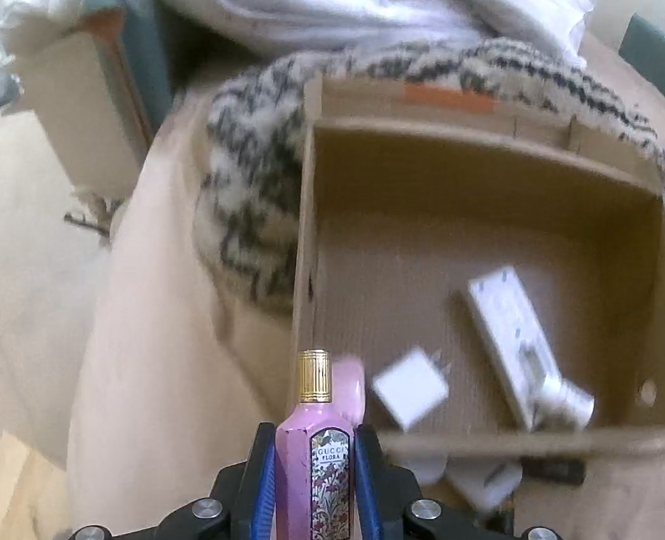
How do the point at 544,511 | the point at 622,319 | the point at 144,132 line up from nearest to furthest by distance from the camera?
the point at 544,511
the point at 622,319
the point at 144,132

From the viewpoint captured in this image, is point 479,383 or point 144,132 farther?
point 144,132

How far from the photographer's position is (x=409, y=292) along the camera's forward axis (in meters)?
0.305

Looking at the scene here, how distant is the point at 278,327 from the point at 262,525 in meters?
0.231

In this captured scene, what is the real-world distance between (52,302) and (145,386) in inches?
32.61

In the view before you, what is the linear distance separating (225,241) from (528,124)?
0.350m

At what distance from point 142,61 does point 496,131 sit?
443mm

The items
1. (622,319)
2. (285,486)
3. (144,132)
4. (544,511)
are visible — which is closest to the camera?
(285,486)

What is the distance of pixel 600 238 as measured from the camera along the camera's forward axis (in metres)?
0.317

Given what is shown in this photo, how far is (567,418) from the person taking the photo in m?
0.233

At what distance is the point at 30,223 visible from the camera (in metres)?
1.022

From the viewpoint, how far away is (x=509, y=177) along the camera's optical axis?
0.858 ft

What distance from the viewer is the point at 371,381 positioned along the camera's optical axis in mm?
277

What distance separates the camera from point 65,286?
0.876m

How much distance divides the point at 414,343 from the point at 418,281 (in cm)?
5.0

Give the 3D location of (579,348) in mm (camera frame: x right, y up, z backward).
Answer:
(217, -59, -288)

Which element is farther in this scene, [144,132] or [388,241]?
[144,132]

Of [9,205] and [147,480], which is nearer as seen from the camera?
[147,480]

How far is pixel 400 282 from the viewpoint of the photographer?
30.8cm

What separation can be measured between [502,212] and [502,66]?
26.2 cm

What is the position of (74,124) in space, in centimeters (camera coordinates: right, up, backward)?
(-55.9, 35.1, -69.3)

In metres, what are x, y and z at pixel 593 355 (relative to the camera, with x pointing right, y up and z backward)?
(0.234, -0.066, -0.286)

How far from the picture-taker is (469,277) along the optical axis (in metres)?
0.310
